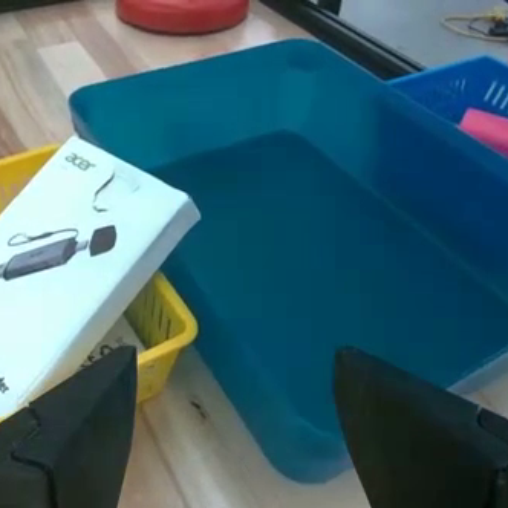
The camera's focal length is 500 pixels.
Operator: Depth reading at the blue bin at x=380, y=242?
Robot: 31.3 centimetres
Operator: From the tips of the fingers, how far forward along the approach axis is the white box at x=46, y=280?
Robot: 10.3 centimetres
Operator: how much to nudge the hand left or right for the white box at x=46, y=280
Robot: Left 7.2 centimetres
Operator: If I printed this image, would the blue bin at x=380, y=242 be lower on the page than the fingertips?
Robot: Nope
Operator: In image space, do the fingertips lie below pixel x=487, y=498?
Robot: Nope
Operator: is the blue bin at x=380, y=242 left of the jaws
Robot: Nope
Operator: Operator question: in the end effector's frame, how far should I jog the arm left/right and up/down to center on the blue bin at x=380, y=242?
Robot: Right 10.9 centimetres, down 3.2 centimetres
